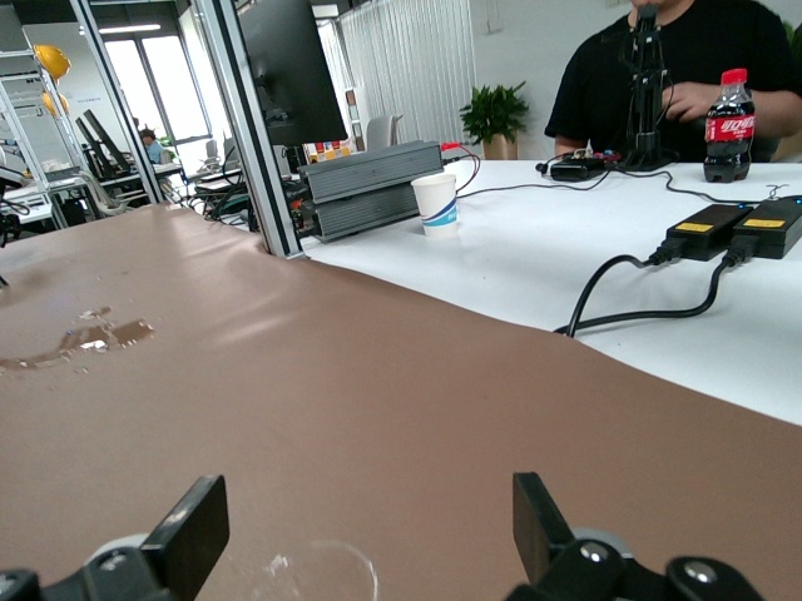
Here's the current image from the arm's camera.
Judging from the image, the cup at (435, 190) is about 9cm long.
Along its longest axis, the bottle at (731, 118) measures 16cm.
The distance between the lens and the bottle at (731, 118) is 70cm.
